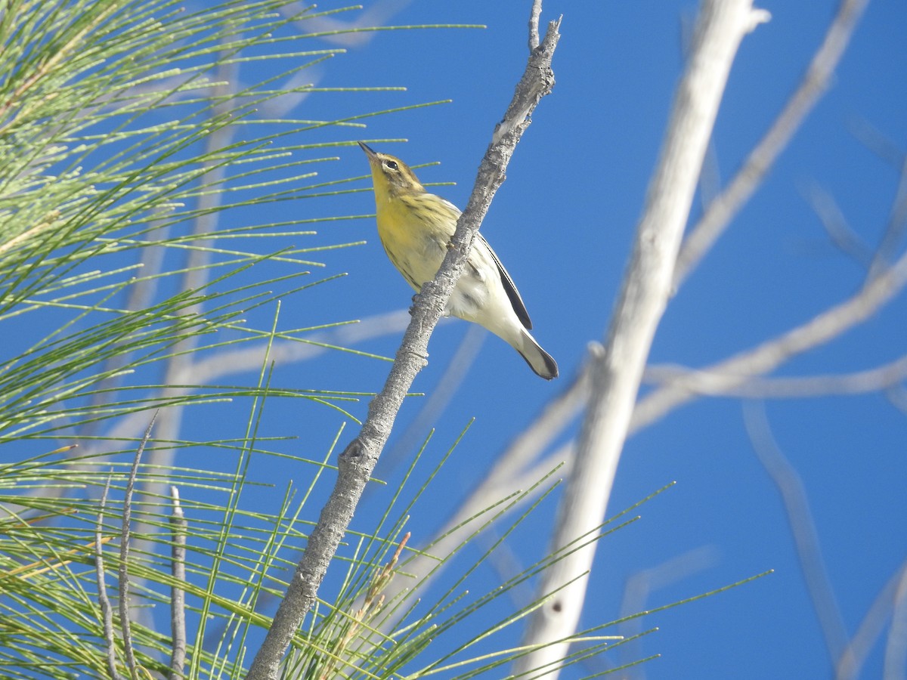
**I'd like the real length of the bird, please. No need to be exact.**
12 cm

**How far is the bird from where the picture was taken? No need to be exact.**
59 cm

